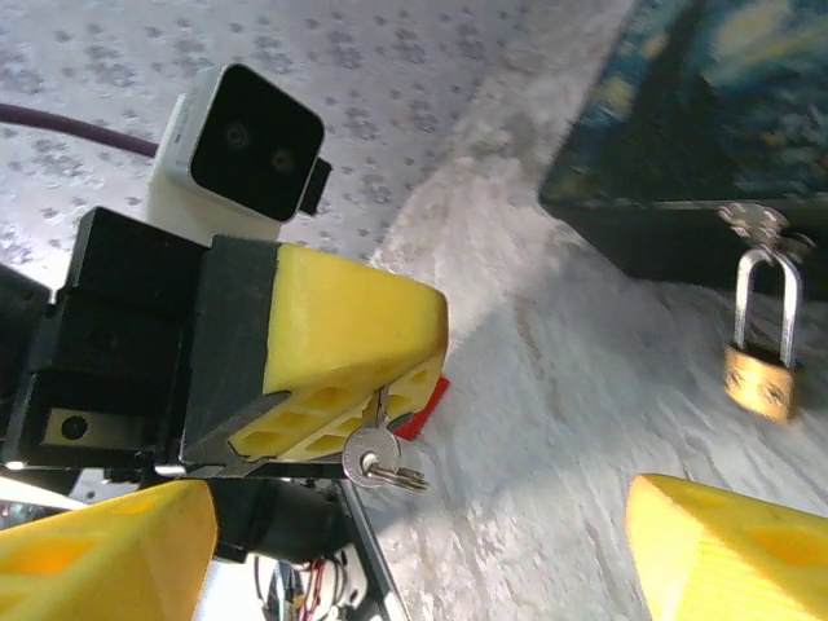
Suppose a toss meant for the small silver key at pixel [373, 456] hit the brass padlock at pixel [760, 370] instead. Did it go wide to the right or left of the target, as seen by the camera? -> right
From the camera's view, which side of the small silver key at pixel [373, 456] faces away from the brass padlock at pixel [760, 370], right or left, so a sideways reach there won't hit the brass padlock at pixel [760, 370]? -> left
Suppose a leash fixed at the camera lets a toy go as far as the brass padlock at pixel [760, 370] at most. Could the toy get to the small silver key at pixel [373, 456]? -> yes
